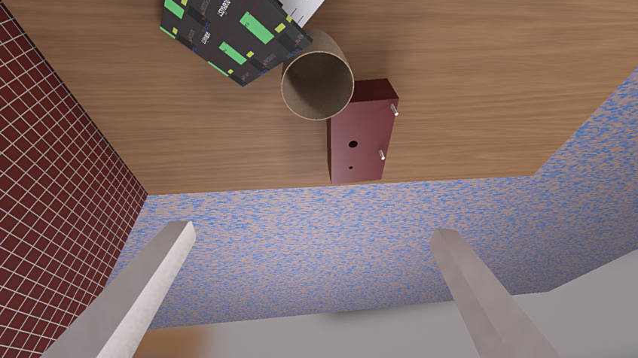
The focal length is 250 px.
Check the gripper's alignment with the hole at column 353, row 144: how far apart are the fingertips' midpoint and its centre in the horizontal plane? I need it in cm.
23.7
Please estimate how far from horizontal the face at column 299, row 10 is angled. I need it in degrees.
0
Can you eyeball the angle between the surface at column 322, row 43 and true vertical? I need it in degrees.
1
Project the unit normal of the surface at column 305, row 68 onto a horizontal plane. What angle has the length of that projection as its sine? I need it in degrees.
0
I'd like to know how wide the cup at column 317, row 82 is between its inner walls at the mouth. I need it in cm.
9.6
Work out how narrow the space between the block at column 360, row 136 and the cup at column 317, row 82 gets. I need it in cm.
0.7
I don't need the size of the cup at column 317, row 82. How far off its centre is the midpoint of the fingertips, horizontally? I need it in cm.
8.4
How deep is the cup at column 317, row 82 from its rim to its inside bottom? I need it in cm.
11.1
